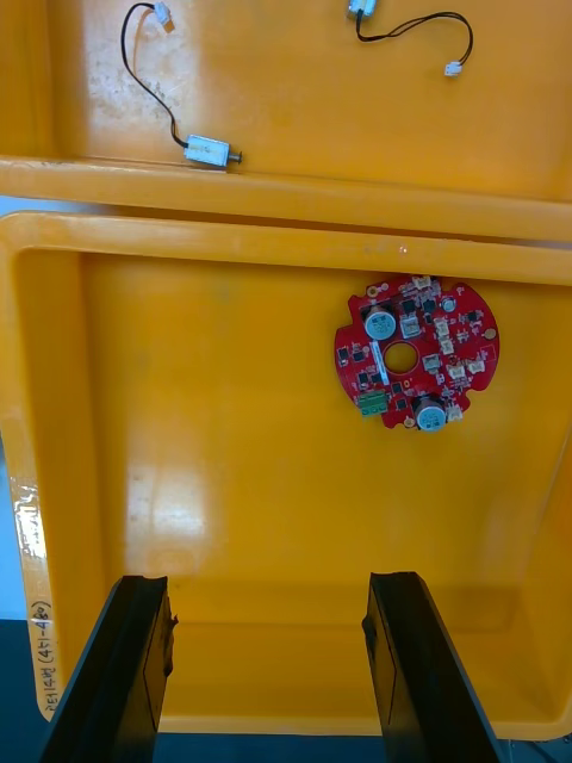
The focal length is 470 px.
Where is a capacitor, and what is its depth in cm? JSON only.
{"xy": [378, 322], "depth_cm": 24.6}
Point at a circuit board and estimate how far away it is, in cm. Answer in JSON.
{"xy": [453, 342], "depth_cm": 26.1}
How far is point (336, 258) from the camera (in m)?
0.195
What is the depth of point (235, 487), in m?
0.305
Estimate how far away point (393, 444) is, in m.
0.297
